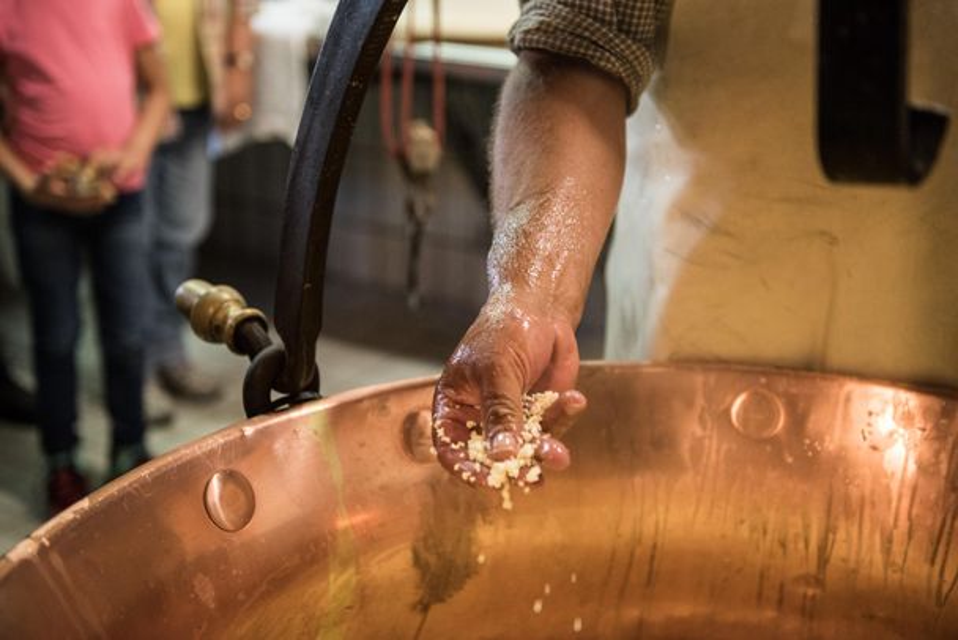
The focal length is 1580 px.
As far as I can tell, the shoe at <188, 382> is 4.97 meters from the camera.
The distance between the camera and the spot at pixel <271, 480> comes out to 2.16 meters.
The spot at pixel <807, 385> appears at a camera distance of 2.34 meters.
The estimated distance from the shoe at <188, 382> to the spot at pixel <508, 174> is 2.80 meters.
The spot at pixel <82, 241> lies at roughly 4.14 meters from the camera.
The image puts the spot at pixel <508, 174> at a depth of 2.37 meters.
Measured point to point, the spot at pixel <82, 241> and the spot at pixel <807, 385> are 2.37 meters apart.
